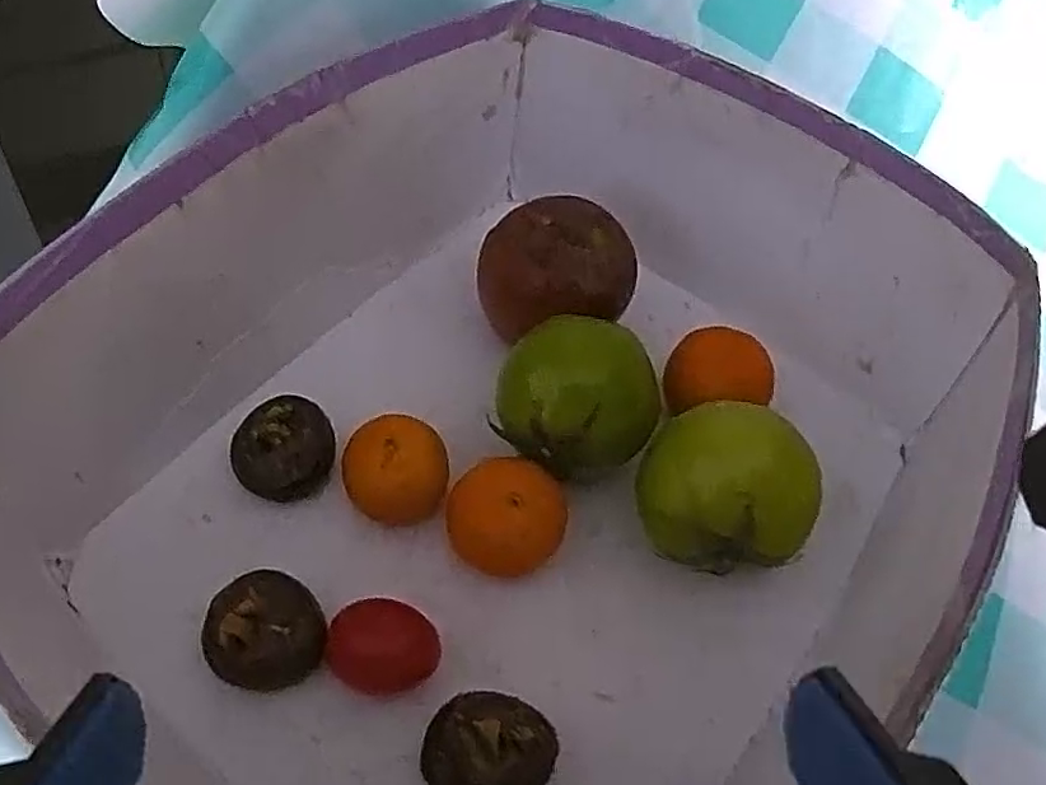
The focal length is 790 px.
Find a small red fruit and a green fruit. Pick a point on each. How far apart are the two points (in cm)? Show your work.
Small red fruit: pixel (382, 644), depth ≈ 24.2 cm
Green fruit: pixel (728, 489), depth ≈ 24.1 cm
Offset across the image ≈ 12.0 cm
Depth offset = 24.2 - 24.1 = 0.1 cm
Straight-line distance = sqrt(offset across the image^2 + depth offset^2) = sqrt(12.0^2 + 0.1^2) = 12.0 cm
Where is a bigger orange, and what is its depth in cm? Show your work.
Location: (509, 512)
Edges: (506, 457), (506, 578)
Apparent span = 578 - 457 = 121 px
Real span ≈ 4.1 cm
Depth = focal length * real span / apparent span = 790 * 4.1 / 121 = 26.8 cm
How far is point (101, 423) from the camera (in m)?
0.257
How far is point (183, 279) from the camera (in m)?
0.258
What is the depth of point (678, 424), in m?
0.260
